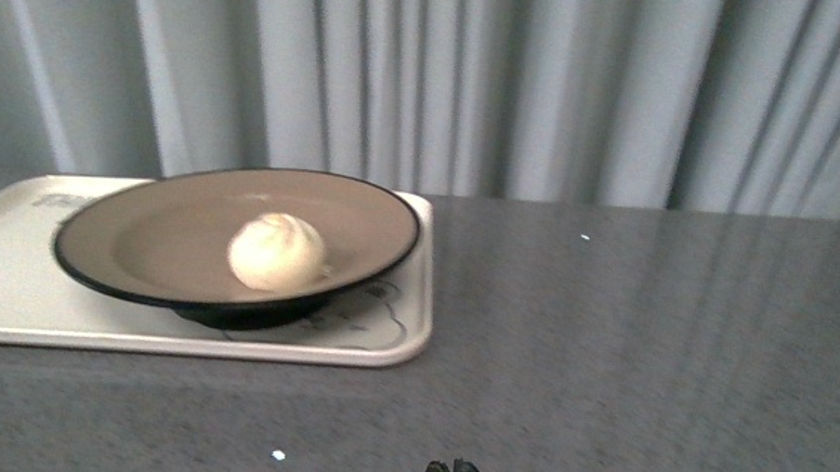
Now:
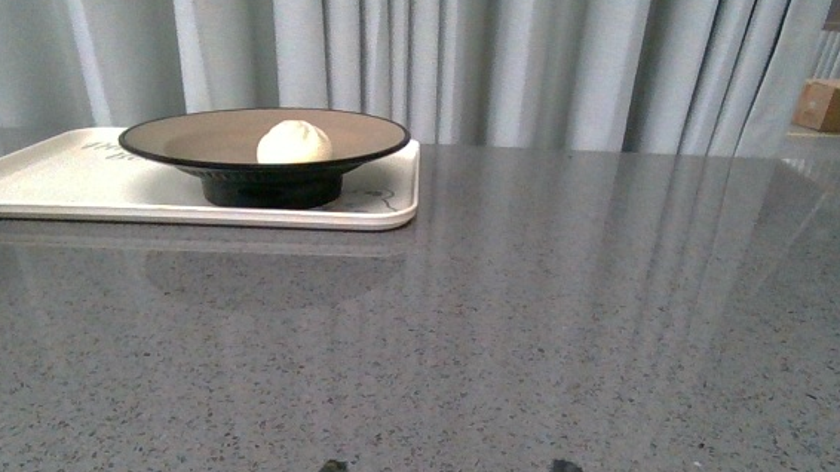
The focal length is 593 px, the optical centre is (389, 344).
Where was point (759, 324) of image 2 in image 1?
out of view
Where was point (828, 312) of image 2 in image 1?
out of view
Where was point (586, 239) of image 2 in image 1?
[642, 380]
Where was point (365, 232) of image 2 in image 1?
[365, 368]
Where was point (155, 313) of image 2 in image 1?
out of view
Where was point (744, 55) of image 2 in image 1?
[819, 101]
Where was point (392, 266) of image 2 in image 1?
[399, 441]
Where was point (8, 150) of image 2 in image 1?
out of view
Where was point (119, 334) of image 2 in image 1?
out of view
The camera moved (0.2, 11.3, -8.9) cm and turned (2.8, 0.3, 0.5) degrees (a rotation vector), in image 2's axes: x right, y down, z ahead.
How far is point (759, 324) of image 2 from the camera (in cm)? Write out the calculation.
Same point in image 1: out of view, so can't triangulate
Depth by eye: about 31.9 cm
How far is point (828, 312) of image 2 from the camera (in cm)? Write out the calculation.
Same point in image 1: out of view, so can't triangulate
Depth by eye: about 33.2 cm
